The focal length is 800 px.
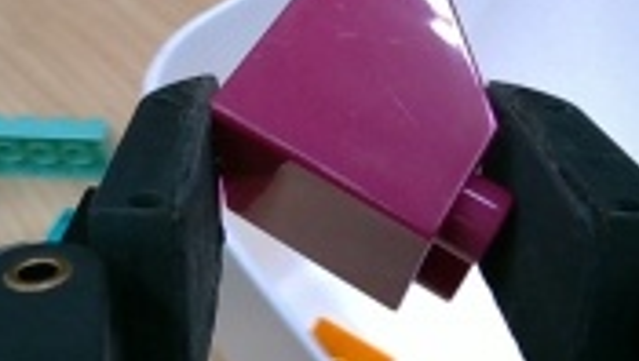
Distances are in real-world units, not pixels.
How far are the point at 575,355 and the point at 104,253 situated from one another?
4.6 centimetres

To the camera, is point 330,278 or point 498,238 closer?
point 498,238

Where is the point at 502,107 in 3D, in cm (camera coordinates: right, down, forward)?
(2.2, -0.9, 9.8)

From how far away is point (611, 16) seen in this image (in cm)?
28.6

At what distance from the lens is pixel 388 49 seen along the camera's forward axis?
100 millimetres

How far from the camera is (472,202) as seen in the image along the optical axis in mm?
93

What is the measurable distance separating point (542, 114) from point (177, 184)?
0.044m

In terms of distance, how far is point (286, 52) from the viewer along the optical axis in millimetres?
98

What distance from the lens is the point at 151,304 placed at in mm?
76

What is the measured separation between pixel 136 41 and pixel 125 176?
13.93 inches

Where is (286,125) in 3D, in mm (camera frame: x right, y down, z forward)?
(-4, -7, 94)

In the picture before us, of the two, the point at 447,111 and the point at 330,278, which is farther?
the point at 330,278

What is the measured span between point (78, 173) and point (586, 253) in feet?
1.051

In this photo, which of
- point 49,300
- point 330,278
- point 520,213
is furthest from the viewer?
point 330,278

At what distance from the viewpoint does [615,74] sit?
30.0 centimetres

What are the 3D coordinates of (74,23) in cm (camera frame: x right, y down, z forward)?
(-13.4, -8.6, 42.5)

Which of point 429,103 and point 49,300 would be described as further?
point 429,103

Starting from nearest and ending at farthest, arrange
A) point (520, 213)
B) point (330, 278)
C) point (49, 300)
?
1. point (49, 300)
2. point (520, 213)
3. point (330, 278)

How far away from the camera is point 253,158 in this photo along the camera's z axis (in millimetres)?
96

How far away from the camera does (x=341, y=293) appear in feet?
1.073

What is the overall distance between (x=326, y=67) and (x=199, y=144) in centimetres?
2.0

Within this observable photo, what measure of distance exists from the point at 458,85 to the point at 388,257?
0.023 meters

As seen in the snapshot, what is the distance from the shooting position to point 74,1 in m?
0.435
